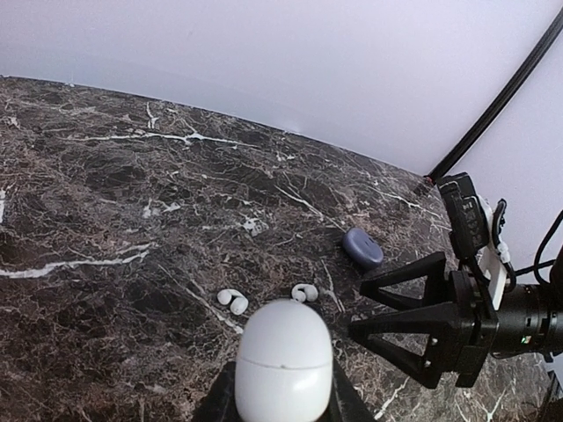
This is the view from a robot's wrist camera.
Query: How far away from the viewer does the spot at (344, 328) sit in inches?
Result: 12
Query: How far away from the viewer does the spot at (304, 141) sit in inches?
Result: 22
Query: How far away from the viewer does the spot at (161, 216) sit in inches?
Result: 11
Query: How far away from the viewer does the spot at (433, 58) sit in inches?
Result: 22
Query: How far away from the viewer does the spot at (375, 54) sit in inches?
Result: 20
Query: How far away from the viewer does the spot at (193, 240) sit in inches?
Result: 11
